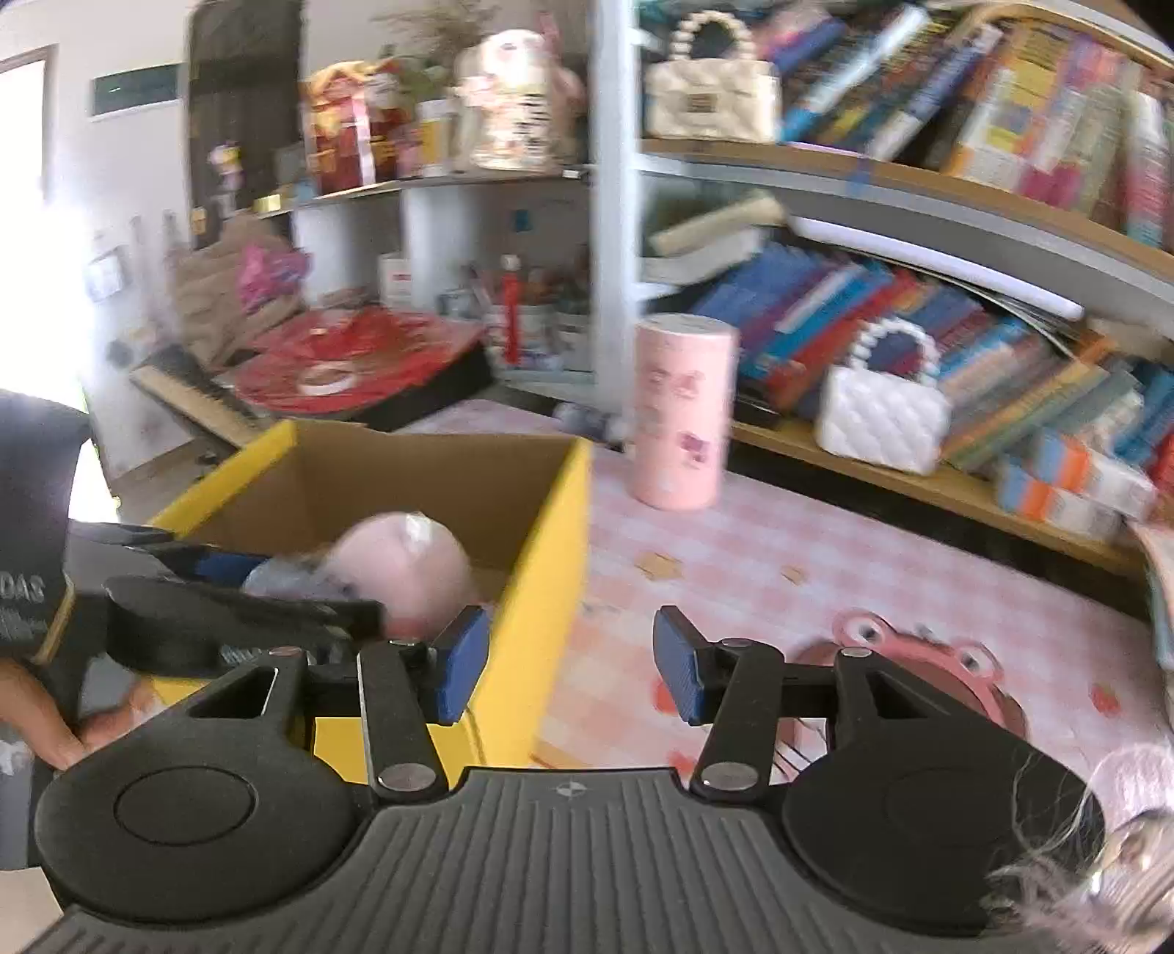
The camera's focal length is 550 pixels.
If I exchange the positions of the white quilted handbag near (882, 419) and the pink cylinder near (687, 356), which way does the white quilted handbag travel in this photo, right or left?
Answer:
Left
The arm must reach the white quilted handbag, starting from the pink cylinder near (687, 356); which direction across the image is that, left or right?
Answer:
Right
